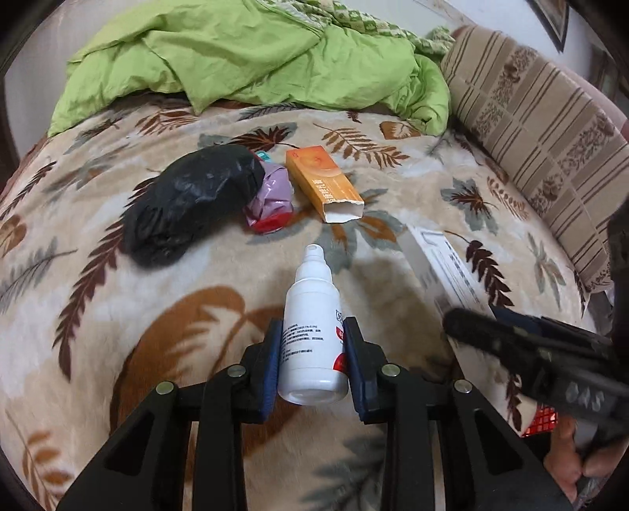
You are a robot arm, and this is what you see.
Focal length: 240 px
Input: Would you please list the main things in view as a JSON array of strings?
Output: ["white bottle", "black gripper", "orange box", "black plastic bag", "shiny purple wrapper", "white box", "green cover", "striped pillow", "leaf-print bed cover", "fingers"]
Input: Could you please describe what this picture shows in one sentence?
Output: A black gripper holds a small item above a bed with a leaf-print cover, where a few packages lie near a bunched-up green cover and a striped pillow.
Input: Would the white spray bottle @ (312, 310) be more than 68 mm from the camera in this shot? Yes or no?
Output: Yes.
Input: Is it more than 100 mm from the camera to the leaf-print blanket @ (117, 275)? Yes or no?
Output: Yes.
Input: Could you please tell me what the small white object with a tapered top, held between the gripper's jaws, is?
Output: A small white plastic bottle
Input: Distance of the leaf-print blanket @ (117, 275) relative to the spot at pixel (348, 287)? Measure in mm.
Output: 188 mm.
